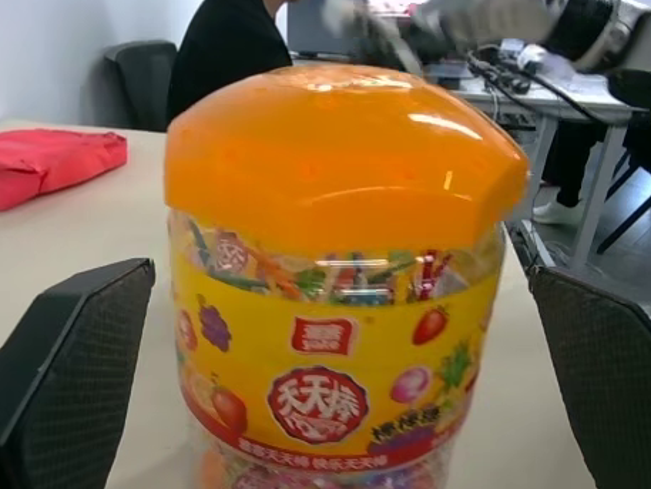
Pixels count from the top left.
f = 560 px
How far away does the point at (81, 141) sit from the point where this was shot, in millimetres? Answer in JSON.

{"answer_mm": 647}

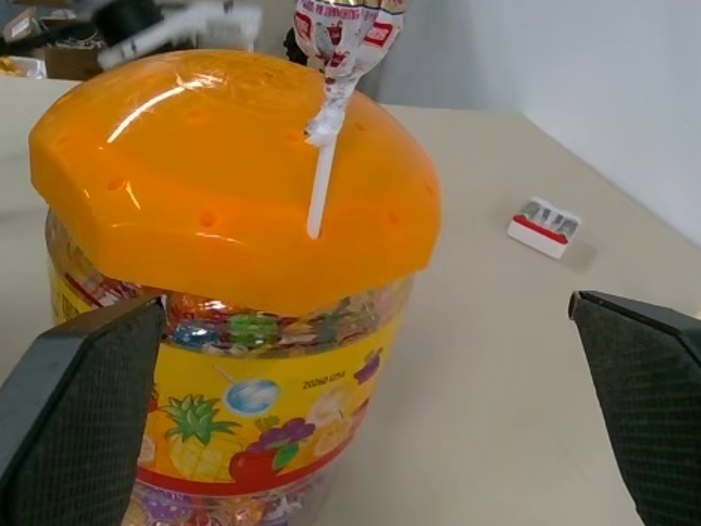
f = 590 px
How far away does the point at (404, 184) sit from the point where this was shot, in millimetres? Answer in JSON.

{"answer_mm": 178}

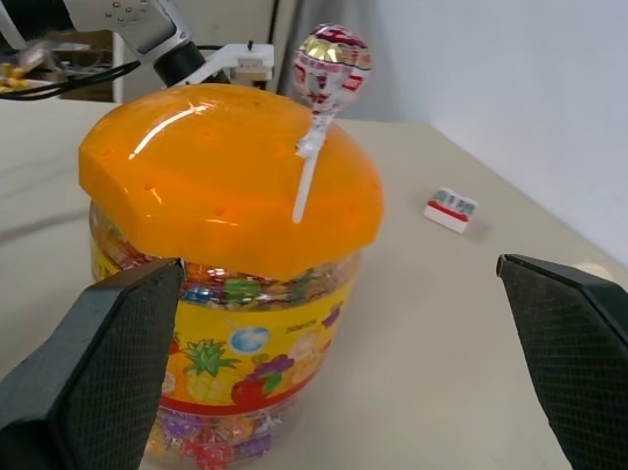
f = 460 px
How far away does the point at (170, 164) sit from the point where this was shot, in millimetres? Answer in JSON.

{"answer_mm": 174}

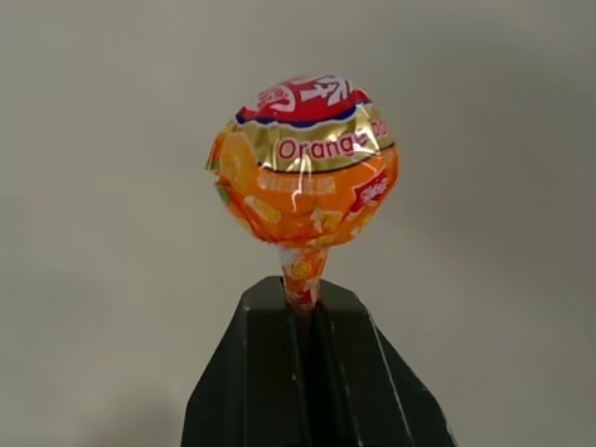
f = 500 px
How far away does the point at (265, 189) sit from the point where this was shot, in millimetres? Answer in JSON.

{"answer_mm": 74}

